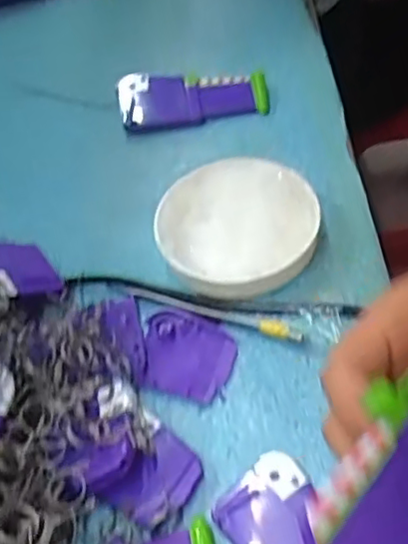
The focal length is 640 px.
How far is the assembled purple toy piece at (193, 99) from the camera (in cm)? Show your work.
Opposite edges: (118, 107), (267, 87)
True size ~ 12.3 cm
Apparent size = sqrt((267 - 118)**2 + (107 - 87)**2) = 150 px
Depth = focal length * true size / apparent size = 640 * 12.3 / 150 = 52.5 cm
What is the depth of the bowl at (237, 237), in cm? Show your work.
Opposite edges: (153, 228), (321, 228)
True size ~ 11.3 cm
Apparent size = 321 - 153 = 168 px
Depth = focal length * true size / apparent size = 640 * 11.3 / 168 = 43.0 cm
